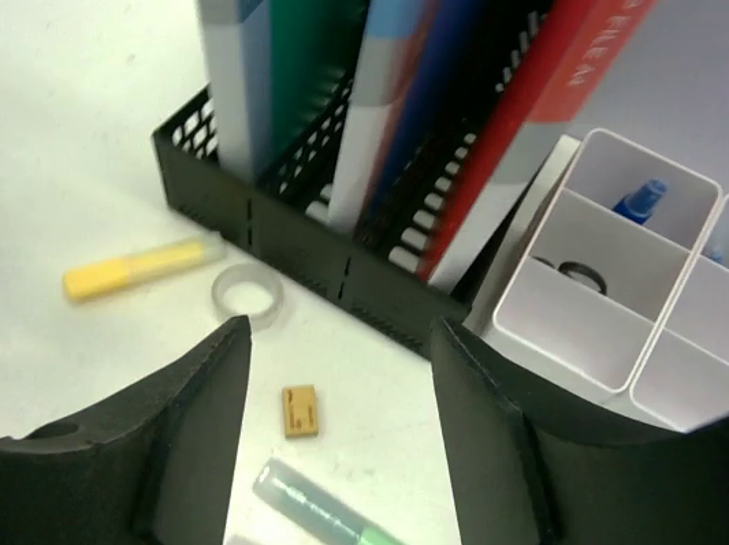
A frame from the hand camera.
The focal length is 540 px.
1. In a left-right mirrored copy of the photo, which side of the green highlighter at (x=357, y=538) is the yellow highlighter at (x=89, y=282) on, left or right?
Right
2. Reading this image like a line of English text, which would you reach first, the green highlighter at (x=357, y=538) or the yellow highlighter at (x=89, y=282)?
The yellow highlighter
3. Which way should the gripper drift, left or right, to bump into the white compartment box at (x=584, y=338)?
Right
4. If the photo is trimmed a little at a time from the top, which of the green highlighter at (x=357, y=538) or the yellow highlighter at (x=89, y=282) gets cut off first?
The yellow highlighter
